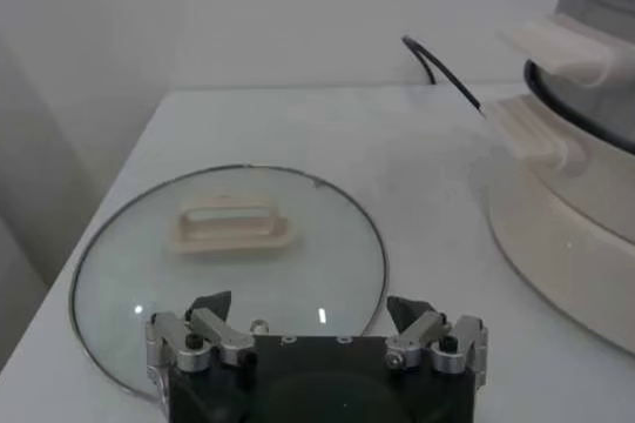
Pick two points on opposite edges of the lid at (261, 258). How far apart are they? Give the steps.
True size ≈ 27.9 cm
Edge pixels: (71, 316), (373, 224)
Size in the image = √((373 - 71)² + (316 - 224)²) = 316 px
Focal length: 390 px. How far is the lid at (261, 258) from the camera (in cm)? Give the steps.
Distance = focal length · true size / size in the image = 390 · 27.9 / 316 = 34.4 cm
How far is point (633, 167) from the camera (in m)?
0.225
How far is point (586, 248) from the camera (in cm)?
27.0
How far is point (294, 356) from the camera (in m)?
0.146
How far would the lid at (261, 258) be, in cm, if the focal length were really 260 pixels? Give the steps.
Distance = focal length · true size / size in the image = 260 · 27.9 / 316 = 23.0 cm
